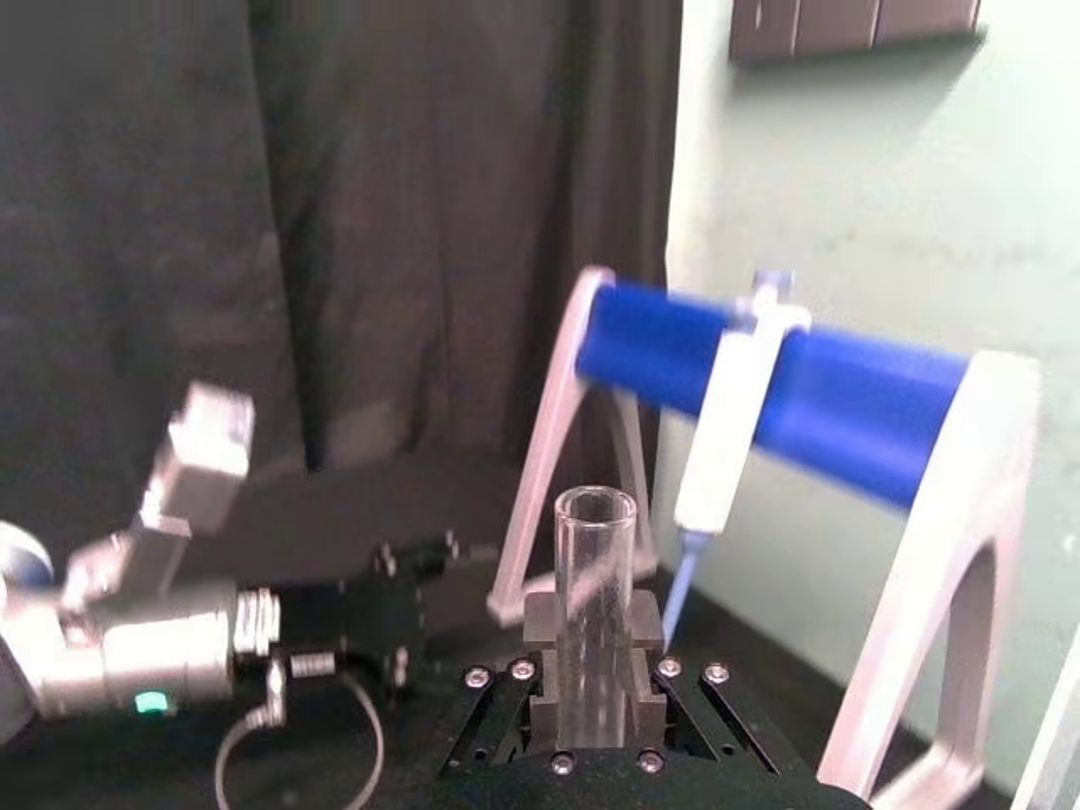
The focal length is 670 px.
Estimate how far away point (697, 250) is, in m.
0.89
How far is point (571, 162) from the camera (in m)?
0.82
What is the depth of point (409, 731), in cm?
43.1
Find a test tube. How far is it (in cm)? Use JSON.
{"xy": [579, 642], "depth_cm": 14.1}
